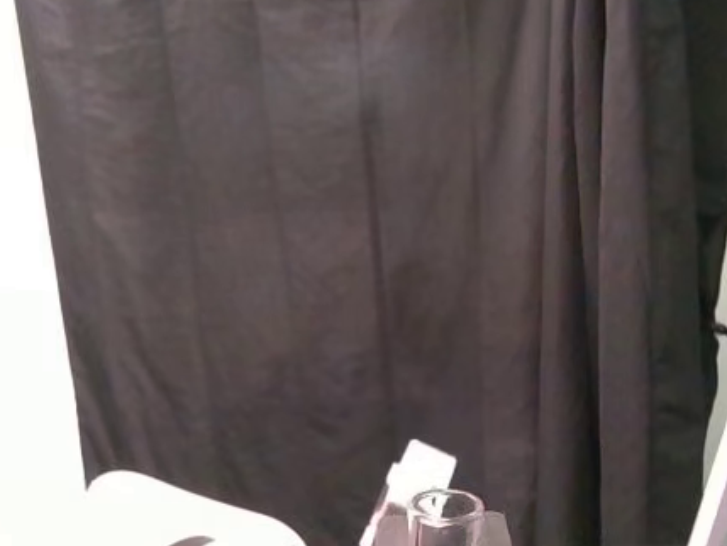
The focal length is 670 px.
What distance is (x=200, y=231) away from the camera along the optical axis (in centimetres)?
131.2

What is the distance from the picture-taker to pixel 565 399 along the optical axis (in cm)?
96.5

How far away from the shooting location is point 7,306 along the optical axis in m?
1.573

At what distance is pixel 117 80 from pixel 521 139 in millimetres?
789

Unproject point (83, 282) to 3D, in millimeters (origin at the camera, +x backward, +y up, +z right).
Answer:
(-1394, -20, -570)

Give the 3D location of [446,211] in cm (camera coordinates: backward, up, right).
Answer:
(-118.0, 10.9, 14.8)

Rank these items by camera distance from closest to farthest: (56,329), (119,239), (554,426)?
(554,426), (119,239), (56,329)

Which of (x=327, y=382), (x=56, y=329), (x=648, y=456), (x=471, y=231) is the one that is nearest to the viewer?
(x=648, y=456)

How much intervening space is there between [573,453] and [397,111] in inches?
25.48

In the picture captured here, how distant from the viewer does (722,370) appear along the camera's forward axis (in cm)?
118.3

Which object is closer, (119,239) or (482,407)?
(482,407)

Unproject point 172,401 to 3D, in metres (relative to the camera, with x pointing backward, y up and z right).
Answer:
(-1.362, -0.260, -0.386)

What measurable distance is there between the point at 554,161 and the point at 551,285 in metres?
0.186

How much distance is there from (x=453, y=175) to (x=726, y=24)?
48.2 cm

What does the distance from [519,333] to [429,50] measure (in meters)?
0.510

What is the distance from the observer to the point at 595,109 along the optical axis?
0.913 m

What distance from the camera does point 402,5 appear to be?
1166 mm

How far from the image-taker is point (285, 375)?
128.9 cm

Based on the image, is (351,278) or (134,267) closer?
(351,278)

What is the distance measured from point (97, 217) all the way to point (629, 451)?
3.562ft

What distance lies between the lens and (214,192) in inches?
51.09

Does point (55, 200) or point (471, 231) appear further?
point (55, 200)

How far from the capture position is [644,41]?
83.6cm
